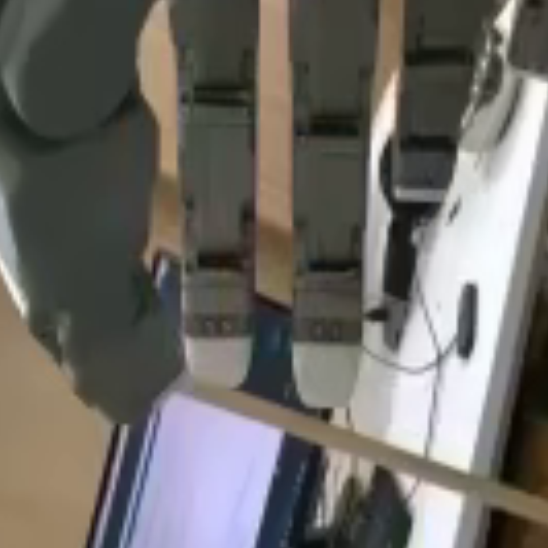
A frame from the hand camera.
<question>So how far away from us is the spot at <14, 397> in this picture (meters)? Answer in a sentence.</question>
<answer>The distance between the lens and the spot at <14, 397> is 2.508 m.</answer>
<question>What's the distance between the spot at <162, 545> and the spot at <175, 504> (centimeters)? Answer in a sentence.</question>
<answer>A straight line from the spot at <162, 545> to the spot at <175, 504> would be 5.3 cm long.</answer>
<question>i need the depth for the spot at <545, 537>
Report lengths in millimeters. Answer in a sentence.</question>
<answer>Looking through the camera, the spot at <545, 537> is about 1598 mm away.</answer>
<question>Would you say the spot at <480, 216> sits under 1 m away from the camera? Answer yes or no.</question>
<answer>yes</answer>
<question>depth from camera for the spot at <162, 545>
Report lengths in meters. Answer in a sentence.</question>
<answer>In camera coordinates, the spot at <162, 545> has a depth of 0.884 m.</answer>
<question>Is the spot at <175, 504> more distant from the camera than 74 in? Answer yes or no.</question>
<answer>no</answer>
